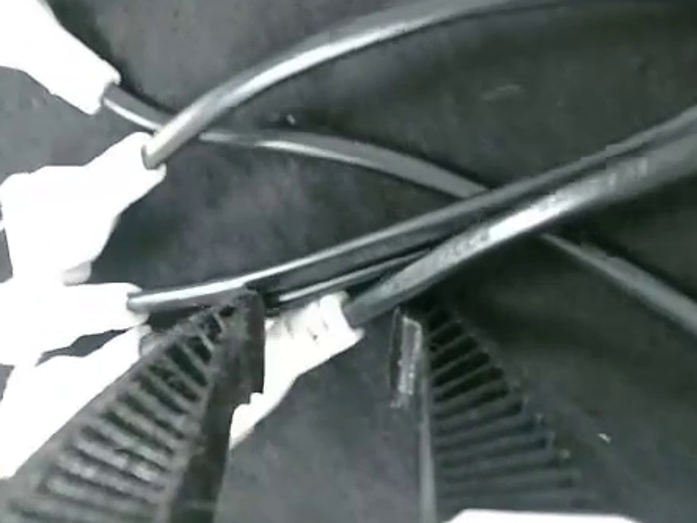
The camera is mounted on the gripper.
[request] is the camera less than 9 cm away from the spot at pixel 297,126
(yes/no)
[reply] no
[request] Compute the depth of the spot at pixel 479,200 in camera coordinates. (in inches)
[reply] 4.4 in
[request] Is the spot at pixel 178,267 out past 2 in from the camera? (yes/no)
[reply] yes
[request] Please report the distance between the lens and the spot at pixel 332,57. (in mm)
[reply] 108 mm
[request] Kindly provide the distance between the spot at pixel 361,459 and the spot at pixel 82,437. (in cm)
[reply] 5.8 cm
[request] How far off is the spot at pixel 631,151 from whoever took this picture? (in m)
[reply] 0.102 m
